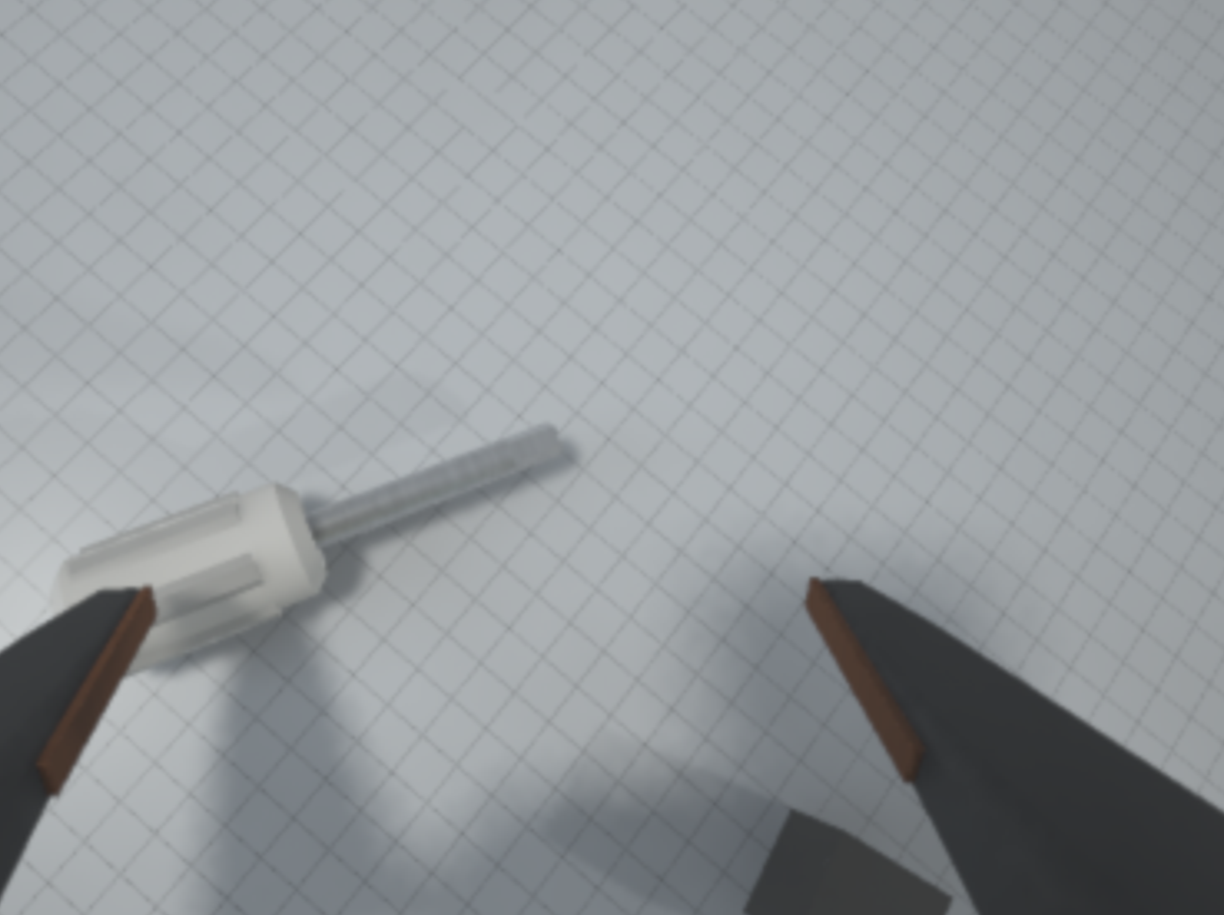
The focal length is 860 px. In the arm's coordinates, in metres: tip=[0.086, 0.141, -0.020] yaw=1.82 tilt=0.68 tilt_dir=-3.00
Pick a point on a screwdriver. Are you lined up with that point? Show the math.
Screwdriver: pixel (263, 548)
Where the gripper would land if lowered vertically: (465, 607)
Error right in the picture ≈ -0.036 m
Error up in the picture ≈ 0.009 m
Picture right, in the arm's axes = (cos(yaw), sin(yaw)) = (cos(1.82), sin(1.82)) = (-0.247, 0.969)
Picture up, in the arm's axes = (-sin(yaw), cos(yaw)) = (-0.969, -0.247)
Move = error right × picture right + error up × picture up = -0.036 × (-0.247, 0.969) + 0.009 × (-0.969, -0.247) = (0.000, -0.037) m
Target = tip + move = (0.086, 0.141) + (0.000, -0.037) = (0.086, 0.104) m
Length of the move = √(0.000² + (-0.037)²) = 0.037 m
Lined up (within 0.02 m)? 0.037 ≥ 0.02, so no
